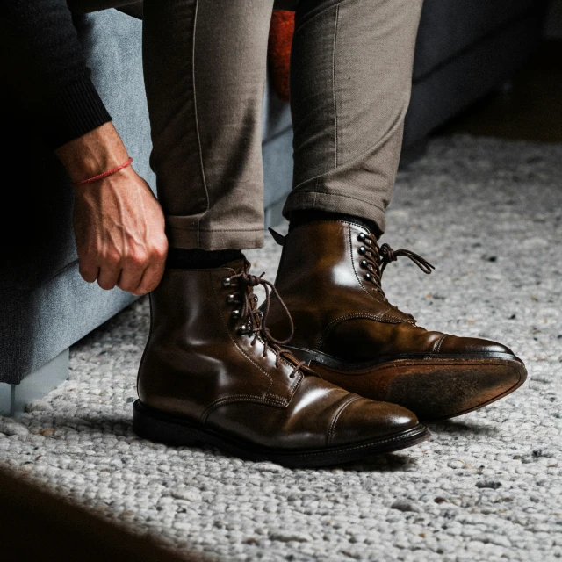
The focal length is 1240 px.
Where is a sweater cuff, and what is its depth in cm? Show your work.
Position in the image: (75, 112)
Edge pixels: (50, 145), (95, 87)
Apparent size = sqrt((95 - 50)^2 + (145 - 87)^2) = 73 px
Physical size: about 7.1 cm
Depth = focal length * physical size / apparent size = 1240 * 7.1 / 73 = 120.6 cm
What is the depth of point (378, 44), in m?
1.406
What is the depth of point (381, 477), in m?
1.236
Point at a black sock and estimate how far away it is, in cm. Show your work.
Position in the image: (330, 216)
Edge pixels: (291, 214), (378, 226)
Apparent size = sqrt((378 - 291)^2 + (226 - 214)^2) = 88 px
Physical size: about 9.9 cm
Depth = focal length * physical size / apparent size = 1240 * 9.9 / 88 = 139.5 cm
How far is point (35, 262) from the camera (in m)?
1.330
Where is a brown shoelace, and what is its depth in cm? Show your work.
Position in the image: (261, 317)
Edge pixels: (240, 271), (293, 376)
Apparent size = sqrt((293 - 240)^2 + (376 - 271)^2) = 118 px
Physical size: about 12.0 cm
Depth = focal length * physical size / apparent size = 1240 * 12.0 / 118 = 126.1 cm
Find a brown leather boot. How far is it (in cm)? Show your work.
Position in the image: (249, 381)
Edge pixels: (152, 328), (394, 450)
Apparent size = sqrt((394 - 152)^2 + (450 - 328)^2) = 271 px
Physical size: about 27.4 cm
Depth = focal length * physical size / apparent size = 1240 * 27.4 / 271 = 125.4 cm
